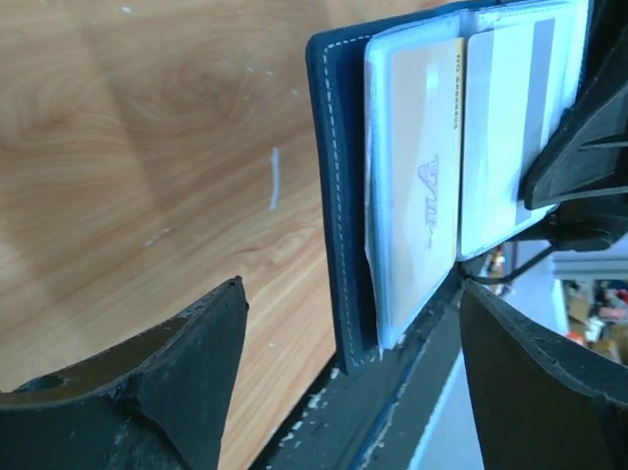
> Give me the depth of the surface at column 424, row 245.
16.2 centimeters
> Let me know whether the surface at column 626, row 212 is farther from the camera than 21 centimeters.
yes
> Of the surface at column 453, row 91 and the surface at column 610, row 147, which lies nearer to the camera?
the surface at column 453, row 91
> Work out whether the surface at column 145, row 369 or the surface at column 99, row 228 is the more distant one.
the surface at column 99, row 228
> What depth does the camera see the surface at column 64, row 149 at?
17.7 centimeters
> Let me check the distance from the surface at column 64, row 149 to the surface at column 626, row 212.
43.2 centimeters
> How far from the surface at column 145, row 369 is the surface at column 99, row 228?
11.7 centimeters
